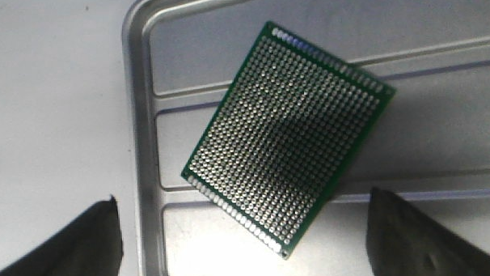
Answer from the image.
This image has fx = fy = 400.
What does the arm have to do, in the gripper's frame, to bring its fingertips to the silver tray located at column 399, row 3?
A) left by 59 millimetres, up by 57 millimetres and forward by 62 millimetres
B) right by 59 millimetres, up by 57 millimetres and forward by 62 millimetres
C) left by 59 millimetres, down by 57 millimetres and forward by 62 millimetres
D) right by 59 millimetres, down by 57 millimetres and forward by 62 millimetres
B
From the fingertips, how would one move along the gripper's axes to arrive at the green circuit board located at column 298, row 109?
A) right by 23 millimetres, up by 15 millimetres and forward by 59 millimetres
B) left by 23 millimetres, up by 15 millimetres and forward by 59 millimetres
A
